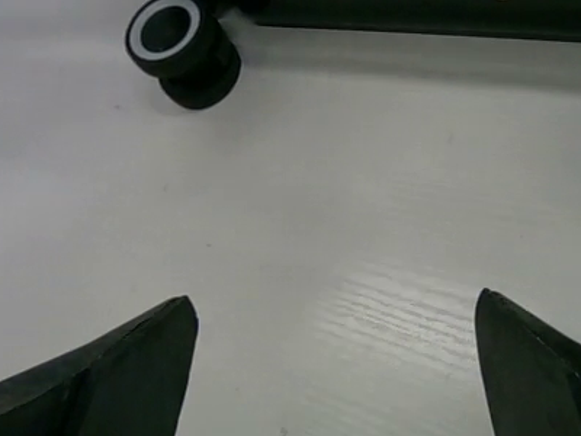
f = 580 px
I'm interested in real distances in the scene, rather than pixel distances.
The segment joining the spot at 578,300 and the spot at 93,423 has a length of 0.205 m.
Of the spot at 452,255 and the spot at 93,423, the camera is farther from the spot at 452,255.
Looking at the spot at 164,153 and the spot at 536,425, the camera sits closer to the spot at 536,425.
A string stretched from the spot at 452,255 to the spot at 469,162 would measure 0.049 m.
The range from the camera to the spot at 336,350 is 0.274 m.
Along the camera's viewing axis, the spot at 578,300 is 0.231 m out.
